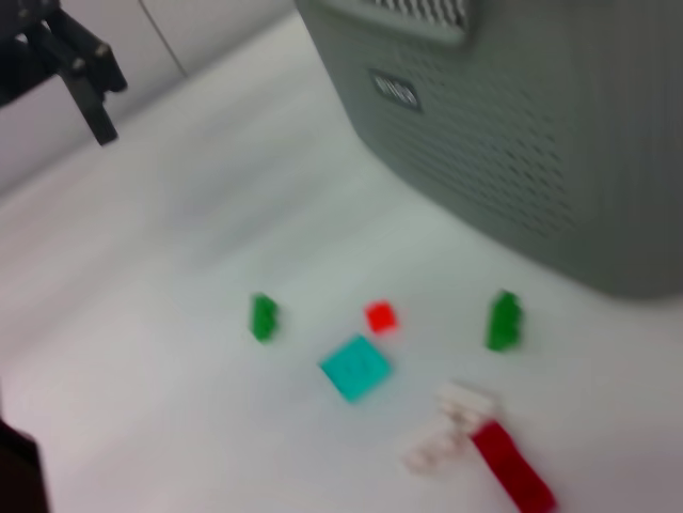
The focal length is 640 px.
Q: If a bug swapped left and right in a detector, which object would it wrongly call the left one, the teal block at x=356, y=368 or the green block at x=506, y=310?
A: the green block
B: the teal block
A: A
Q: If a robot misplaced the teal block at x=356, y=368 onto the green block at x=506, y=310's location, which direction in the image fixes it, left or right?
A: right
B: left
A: B
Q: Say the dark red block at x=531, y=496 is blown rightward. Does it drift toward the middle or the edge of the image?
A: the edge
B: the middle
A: A
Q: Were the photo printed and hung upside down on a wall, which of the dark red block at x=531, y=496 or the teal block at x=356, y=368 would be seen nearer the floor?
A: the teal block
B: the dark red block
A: A
